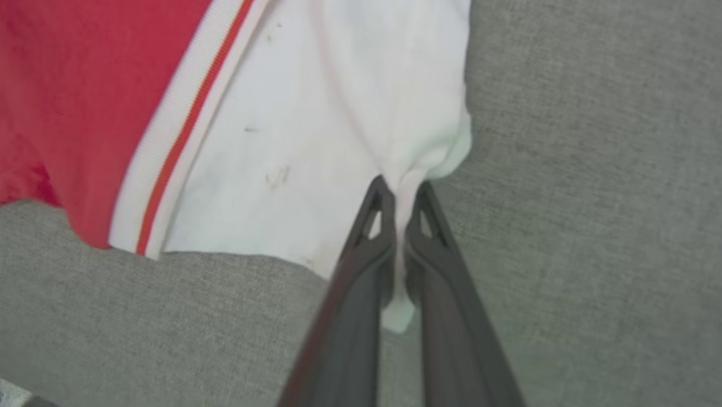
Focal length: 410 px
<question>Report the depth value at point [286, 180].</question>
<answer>approx. 14.3 cm</answer>
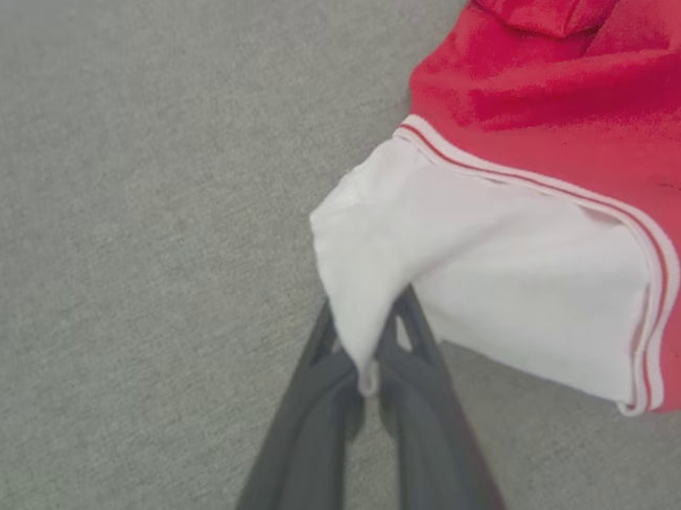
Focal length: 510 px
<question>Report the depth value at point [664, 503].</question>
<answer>approx. 19.4 cm</answer>
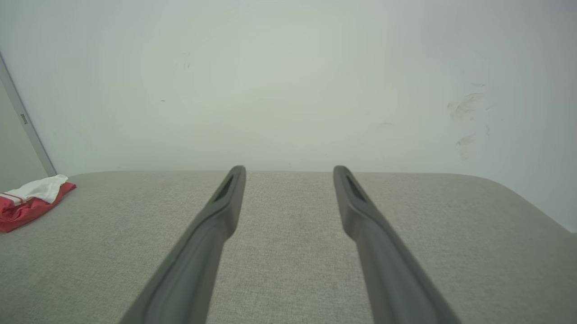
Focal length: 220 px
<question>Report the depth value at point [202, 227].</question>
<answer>approx. 7.6 cm</answer>
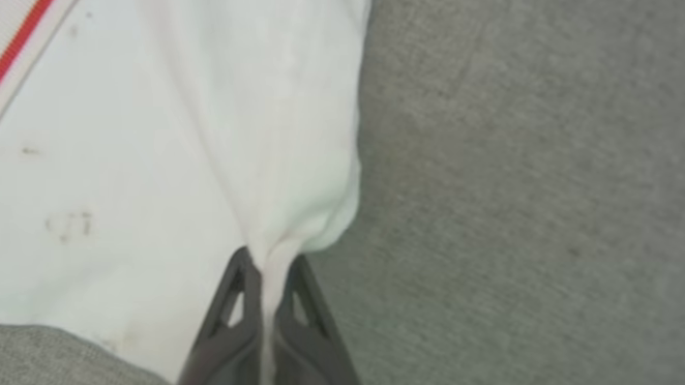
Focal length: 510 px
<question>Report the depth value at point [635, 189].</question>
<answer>approx. 14.3 cm</answer>
